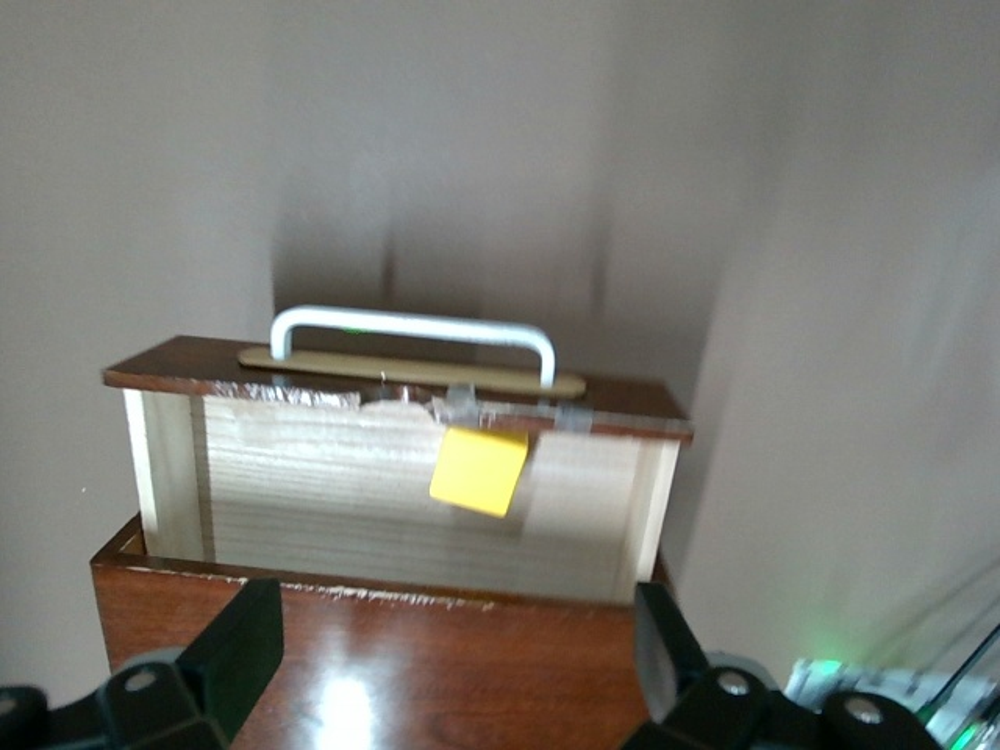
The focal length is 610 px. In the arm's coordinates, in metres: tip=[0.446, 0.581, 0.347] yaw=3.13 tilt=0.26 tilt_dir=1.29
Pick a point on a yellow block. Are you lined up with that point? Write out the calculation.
Yellow block: pixel (480, 464)
Where the gripper would land: (516, 294)
Error right in the image ≈ -0.014 m
Error up in the image ≈ -0.059 m
Image right, in the arm's axes = (cos(yaw), sin(yaw)) = (cos(3.13), sin(3.13)) = (-1.000, 0.012)
Image up, in the arm's axes = (-sin(yaw), cos(yaw)) = (-0.012, -1.000)
Move = error right × image right + error up × image up = -0.014 × (-1.000, 0.012) + (-0.059) × (-0.012, -1.000) = (0.015, 0.059) m
Target = tip + move = (0.446, 0.581) + (0.015, 0.059) = (0.461, 0.640) m
Length of the move = √(0.015² + 0.059²) = 0.061 m
Lined up (within 0.02 m)? 0.061 ≥ 0.02, so no
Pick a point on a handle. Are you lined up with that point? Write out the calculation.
Handle: pixel (397, 324)
Where the gripper would land: (516, 294)
Error right in the image ≈ -0.062 m
Error up in the image ≈ 0.018 m (measured parallel to the ground, though from here the point appears below the landing spot)
Image right, in the arm's axes = (cos(yaw), sin(yaw)) = (cos(3.13), sin(3.13)) = (-1.000, 0.012)
Image up, in the arm's axes = (-sin(yaw), cos(yaw)) = (-0.012, -1.000)
Move = error right × image right + error up × image up = -0.062 × (-1.000, 0.012) + 0.018 × (-0.012, -1.000) = (0.062, -0.019) m
Target = tip + move = (0.446, 0.581) + (0.062, -0.019) = (0.508, 0.562) m
Length of the move = √(0.062² + (-0.019)²) = 0.065 m
Lined up (within 0.02 m)? 0.065 ≥ 0.02, so no
